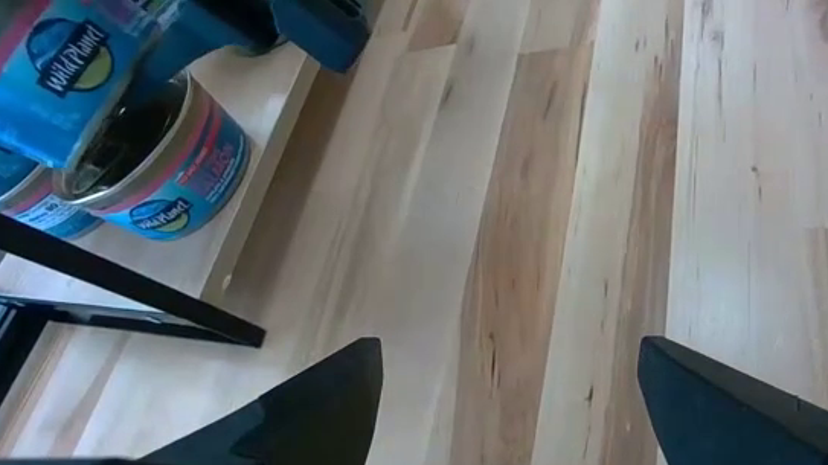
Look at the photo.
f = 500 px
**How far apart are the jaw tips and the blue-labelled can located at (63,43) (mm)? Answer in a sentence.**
The blue-labelled can located at (63,43) is 208 mm away.

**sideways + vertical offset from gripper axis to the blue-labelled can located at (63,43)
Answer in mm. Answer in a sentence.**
The alignment correction needed for the blue-labelled can located at (63,43) in the tool frame is 163 mm to the left and 75 mm up.

